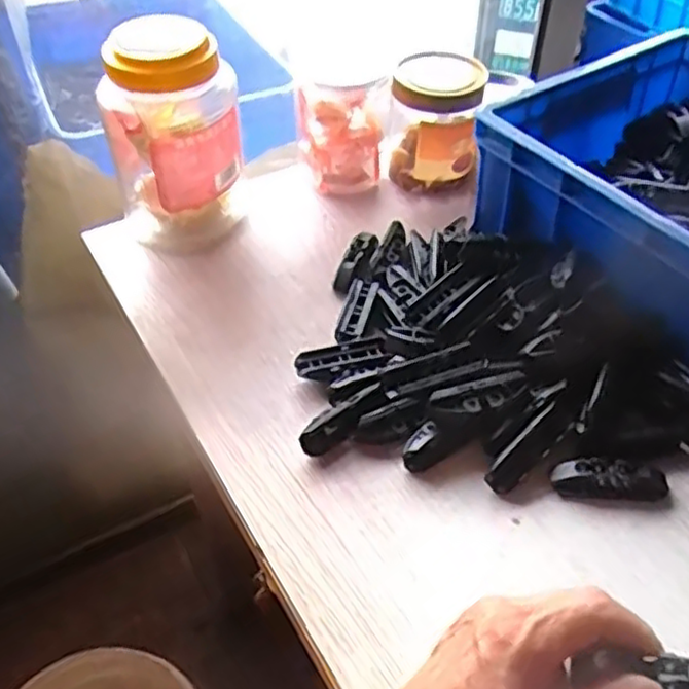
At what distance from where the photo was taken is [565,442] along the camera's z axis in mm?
464

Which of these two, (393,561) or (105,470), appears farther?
(105,470)

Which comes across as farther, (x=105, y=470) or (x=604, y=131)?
(x=105, y=470)

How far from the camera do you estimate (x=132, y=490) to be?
3.997 ft

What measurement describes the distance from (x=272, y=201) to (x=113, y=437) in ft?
2.203

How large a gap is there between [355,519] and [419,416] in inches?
3.17

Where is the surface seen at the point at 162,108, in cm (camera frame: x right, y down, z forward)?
(-14.3, -18.5, 56.3)

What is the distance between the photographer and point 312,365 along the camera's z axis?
0.519 metres

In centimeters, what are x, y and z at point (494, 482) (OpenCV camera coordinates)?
(9.5, 8.8, 45.5)

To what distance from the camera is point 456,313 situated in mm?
516

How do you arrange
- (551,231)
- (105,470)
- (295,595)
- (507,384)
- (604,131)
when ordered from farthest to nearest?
1. (105,470)
2. (604,131)
3. (551,231)
4. (507,384)
5. (295,595)

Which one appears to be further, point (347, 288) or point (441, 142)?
point (441, 142)

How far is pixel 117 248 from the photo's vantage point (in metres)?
0.638

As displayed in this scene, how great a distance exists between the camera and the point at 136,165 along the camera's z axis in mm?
634

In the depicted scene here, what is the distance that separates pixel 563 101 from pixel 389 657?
45.1 centimetres

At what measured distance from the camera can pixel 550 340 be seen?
474 millimetres

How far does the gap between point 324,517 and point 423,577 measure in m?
0.073

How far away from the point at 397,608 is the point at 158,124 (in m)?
0.408

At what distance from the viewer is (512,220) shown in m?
0.568

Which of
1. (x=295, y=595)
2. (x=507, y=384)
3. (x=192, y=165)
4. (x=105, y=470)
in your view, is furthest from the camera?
(x=105, y=470)

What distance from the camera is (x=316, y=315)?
578mm

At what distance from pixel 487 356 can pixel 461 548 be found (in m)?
0.132

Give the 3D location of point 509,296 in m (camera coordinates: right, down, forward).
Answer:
(0.119, -0.034, 0.516)
